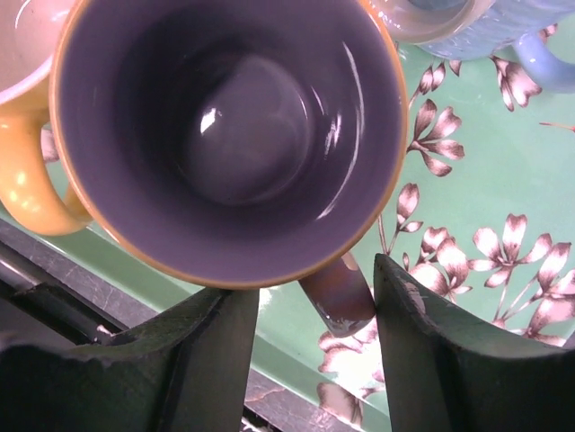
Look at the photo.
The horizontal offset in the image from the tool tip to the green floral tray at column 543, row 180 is 14.8 centimeters right.
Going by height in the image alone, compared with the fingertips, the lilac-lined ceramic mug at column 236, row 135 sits higher.
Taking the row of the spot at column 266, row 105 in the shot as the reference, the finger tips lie below it.
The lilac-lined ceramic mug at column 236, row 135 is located 5.9 centimeters from the end effector's fingertips.
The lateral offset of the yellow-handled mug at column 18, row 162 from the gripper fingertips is 8.1 centimeters left.
